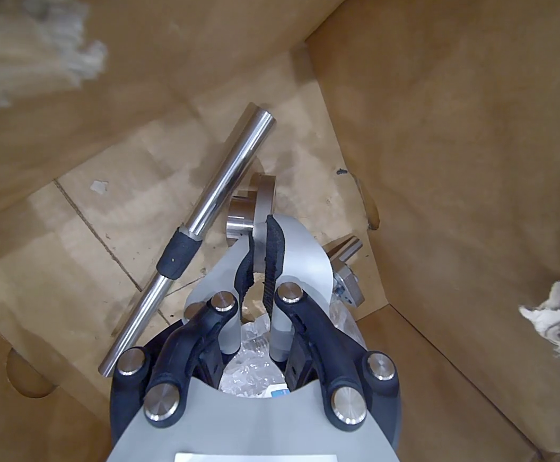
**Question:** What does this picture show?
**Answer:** It shows a gripper reaching into a cardboard box that holds a few metal parts.

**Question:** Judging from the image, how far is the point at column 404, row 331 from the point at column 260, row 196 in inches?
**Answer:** 6.7 in.

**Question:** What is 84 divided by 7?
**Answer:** 84 divided by 7 is 12.

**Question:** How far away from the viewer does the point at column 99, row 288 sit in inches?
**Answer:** 6.8 in.

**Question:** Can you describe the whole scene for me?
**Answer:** A two-fingered gripper reaches down into a brown cardboard box. Inside the box are several shiny metal parts, including a long rod with a black sleeve, along with some crumpled clear plastic. Bits of torn white material show on the box walls.

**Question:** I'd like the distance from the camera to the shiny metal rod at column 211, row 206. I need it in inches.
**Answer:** 6.1 in.

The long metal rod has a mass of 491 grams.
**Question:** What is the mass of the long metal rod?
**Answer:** The long metal rod has a mass of 491 grams.

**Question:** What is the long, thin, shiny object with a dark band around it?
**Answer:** A metal rod

